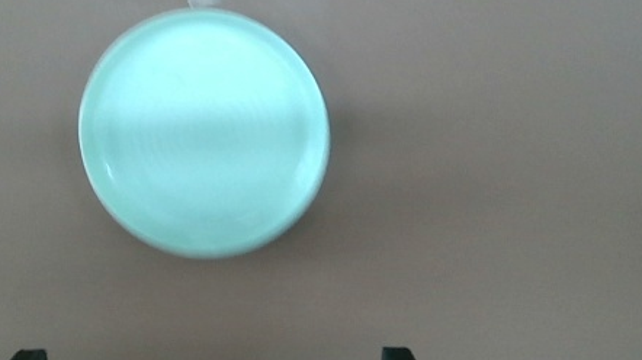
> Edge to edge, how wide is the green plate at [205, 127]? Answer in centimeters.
19.2 centimeters
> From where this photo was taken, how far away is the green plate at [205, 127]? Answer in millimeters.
Around 431 millimeters.
